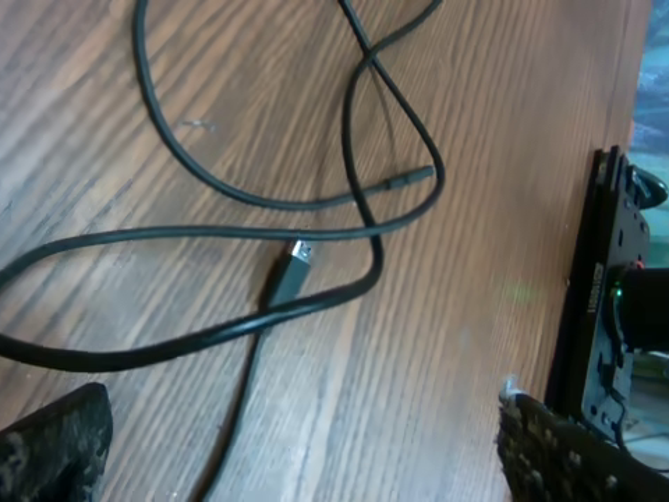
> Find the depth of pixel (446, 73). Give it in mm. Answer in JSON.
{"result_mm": 304}
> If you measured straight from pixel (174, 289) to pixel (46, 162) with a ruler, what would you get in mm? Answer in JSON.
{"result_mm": 65}
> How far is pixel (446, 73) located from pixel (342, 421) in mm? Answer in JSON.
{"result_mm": 229}
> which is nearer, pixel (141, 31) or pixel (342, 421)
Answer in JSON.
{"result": "pixel (141, 31)"}
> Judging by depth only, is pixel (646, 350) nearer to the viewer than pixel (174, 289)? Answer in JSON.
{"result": false}
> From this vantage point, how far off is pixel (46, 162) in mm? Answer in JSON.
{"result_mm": 156}
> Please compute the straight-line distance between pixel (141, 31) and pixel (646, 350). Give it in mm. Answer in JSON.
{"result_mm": 387}
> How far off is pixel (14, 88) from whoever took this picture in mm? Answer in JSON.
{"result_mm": 151}
